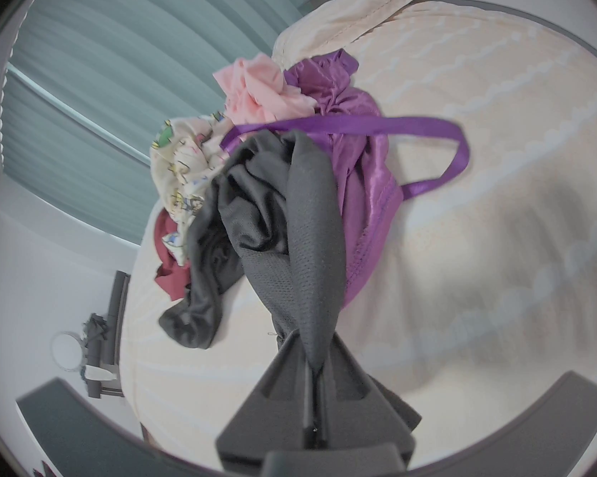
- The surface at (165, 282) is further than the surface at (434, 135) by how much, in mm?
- I'd say 153 mm.
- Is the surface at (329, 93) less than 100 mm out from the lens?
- Nope
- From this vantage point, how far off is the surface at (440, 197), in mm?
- The depth is 104 mm.
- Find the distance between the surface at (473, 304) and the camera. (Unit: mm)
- 73 mm.
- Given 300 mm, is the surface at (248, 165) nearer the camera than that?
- Yep
